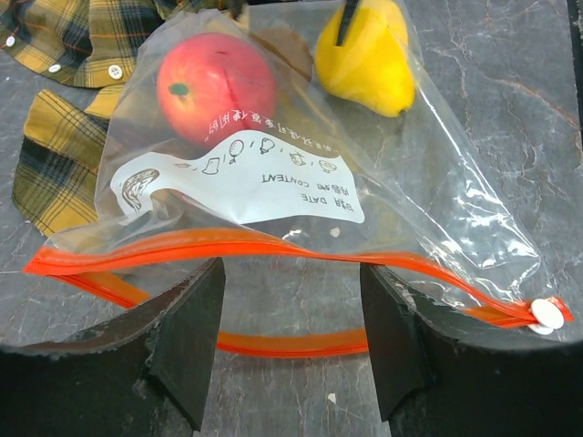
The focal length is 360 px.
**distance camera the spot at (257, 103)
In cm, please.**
20.9 centimetres

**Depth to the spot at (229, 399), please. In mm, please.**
182 millimetres

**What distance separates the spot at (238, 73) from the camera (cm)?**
22.3 centimetres

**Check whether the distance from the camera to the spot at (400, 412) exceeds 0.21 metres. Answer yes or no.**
no

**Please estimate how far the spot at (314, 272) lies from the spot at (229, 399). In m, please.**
0.083 metres

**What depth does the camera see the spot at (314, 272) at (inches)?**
8.6 inches

